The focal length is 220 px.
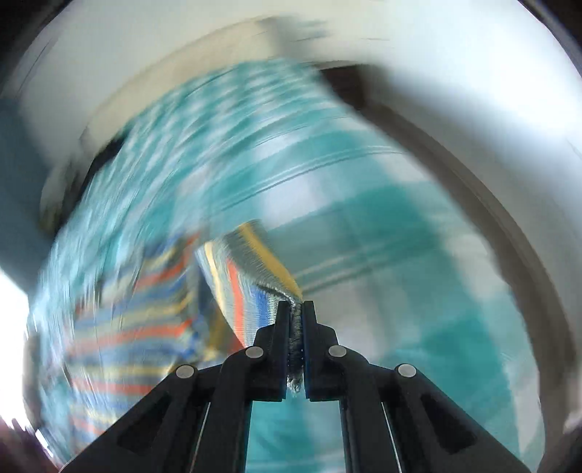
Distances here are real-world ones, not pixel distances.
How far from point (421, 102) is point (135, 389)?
1485 mm

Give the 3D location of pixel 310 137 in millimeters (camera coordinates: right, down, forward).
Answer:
(31, -199, 364)

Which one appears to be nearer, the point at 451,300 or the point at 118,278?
the point at 451,300

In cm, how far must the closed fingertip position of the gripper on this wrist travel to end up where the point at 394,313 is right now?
9.4

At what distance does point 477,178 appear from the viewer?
0.707 meters

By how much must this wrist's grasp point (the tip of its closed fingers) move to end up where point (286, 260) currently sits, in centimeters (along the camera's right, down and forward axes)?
(-0.8, -2.5, 10.2)

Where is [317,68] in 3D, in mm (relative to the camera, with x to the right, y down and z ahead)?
(139, -1036, 976)

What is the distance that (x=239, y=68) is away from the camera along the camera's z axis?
3.097 feet

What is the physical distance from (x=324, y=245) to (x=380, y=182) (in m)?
0.112

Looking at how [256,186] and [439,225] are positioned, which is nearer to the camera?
[439,225]

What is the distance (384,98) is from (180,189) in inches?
60.38

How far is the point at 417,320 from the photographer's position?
15.9 centimetres

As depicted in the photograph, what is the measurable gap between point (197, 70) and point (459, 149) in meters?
1.511

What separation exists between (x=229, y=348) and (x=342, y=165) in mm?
265

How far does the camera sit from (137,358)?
209mm

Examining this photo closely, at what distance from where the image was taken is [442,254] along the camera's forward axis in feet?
0.595

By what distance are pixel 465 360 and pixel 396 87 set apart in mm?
1502

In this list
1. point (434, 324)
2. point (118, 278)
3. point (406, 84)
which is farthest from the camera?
point (406, 84)

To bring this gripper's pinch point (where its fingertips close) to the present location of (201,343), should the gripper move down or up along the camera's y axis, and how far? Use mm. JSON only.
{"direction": "down", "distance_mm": 62}

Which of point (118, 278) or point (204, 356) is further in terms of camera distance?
point (118, 278)

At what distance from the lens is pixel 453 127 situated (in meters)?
0.727

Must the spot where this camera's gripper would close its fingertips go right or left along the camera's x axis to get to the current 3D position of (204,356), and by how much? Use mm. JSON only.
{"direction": "left", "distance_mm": 91}

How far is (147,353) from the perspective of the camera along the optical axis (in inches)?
8.31

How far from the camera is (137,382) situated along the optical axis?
188mm

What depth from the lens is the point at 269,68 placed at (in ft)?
3.115

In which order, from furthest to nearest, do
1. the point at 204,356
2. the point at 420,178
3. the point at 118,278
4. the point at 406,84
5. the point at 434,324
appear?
the point at 406,84 > the point at 118,278 > the point at 420,178 > the point at 204,356 > the point at 434,324

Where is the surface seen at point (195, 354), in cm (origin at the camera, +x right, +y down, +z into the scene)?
(-10.2, 11.0, 20.0)
